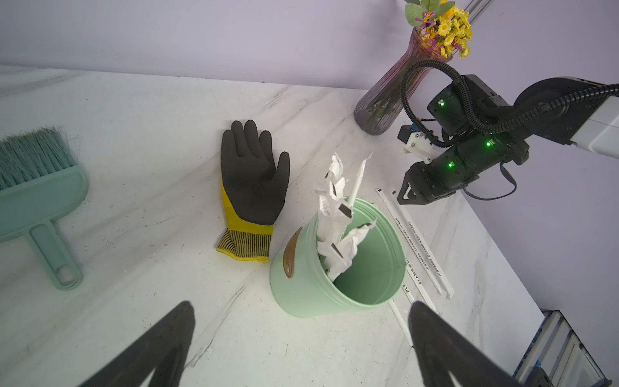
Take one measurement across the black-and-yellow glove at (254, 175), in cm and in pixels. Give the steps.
Actual size ≈ 22.3 cm
Edges: (251, 260), (256, 128)
Size in the image = √((256 − 251)² + (260 − 128)²) = 132 px
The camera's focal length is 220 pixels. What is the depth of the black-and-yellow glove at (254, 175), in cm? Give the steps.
Depth = focal length × actual size / size in the image = 220 × 22.3 / 132 = 37.2 cm
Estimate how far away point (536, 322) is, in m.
0.506
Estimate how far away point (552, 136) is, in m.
0.254
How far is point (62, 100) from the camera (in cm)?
31.3
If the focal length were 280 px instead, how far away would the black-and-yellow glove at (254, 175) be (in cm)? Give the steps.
Depth = focal length × actual size / size in the image = 280 × 22.3 / 132 = 47.3 cm
